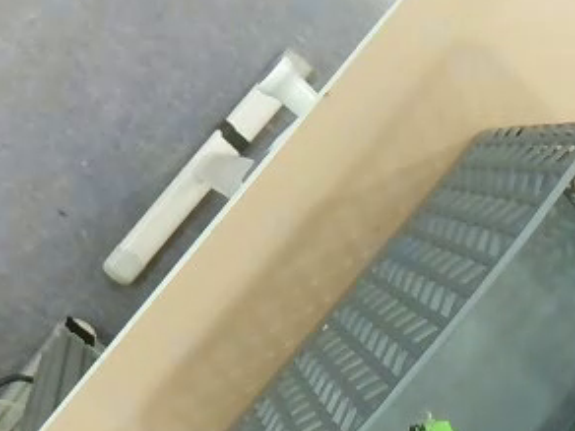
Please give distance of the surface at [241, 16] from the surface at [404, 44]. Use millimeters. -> 883mm
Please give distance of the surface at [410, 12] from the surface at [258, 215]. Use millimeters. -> 148mm
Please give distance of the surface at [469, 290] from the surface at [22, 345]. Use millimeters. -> 1103mm
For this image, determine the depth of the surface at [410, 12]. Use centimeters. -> 40.3cm
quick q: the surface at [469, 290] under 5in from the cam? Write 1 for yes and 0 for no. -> 0
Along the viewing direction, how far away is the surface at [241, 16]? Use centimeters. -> 123.6cm
